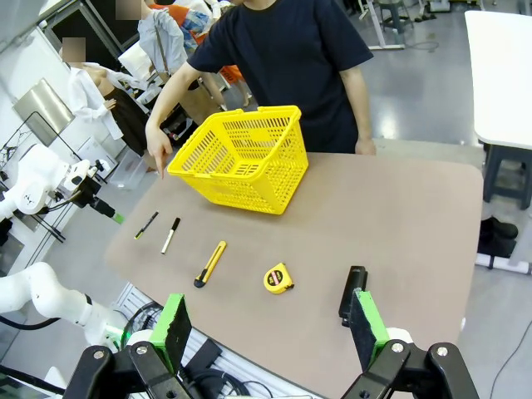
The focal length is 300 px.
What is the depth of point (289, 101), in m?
0.93
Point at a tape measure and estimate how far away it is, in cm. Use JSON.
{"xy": [278, 282], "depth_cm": 64.8}
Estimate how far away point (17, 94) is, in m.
2.72
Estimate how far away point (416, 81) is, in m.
2.34
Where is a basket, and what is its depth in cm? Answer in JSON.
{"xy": [244, 160], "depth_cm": 100.1}
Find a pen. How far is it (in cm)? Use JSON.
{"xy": [176, 224], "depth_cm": 97.9}
